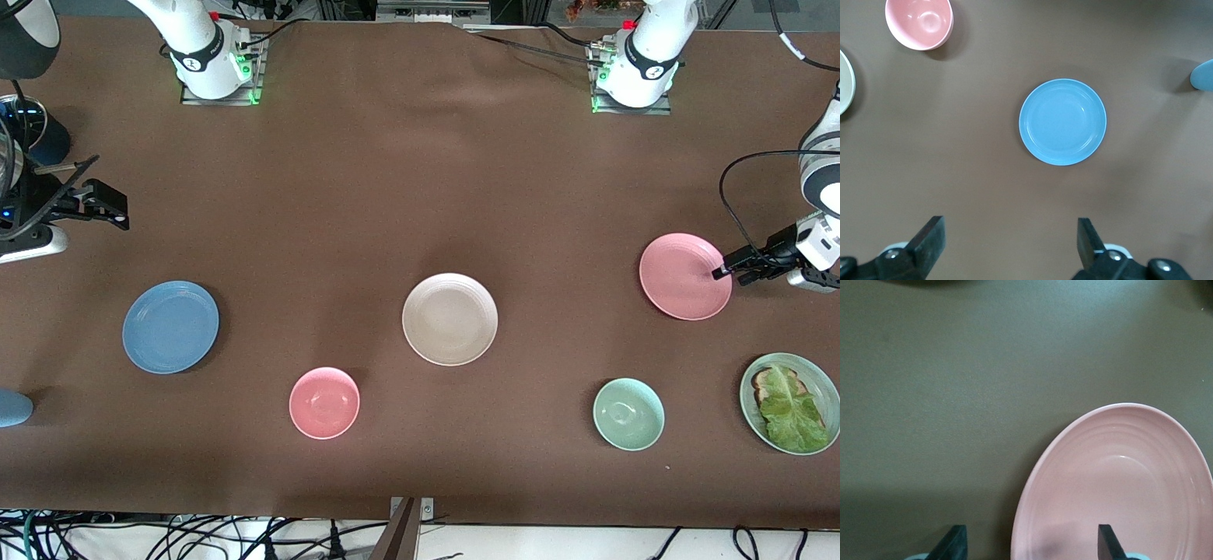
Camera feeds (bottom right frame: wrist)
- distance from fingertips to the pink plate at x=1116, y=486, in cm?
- 8.3 cm
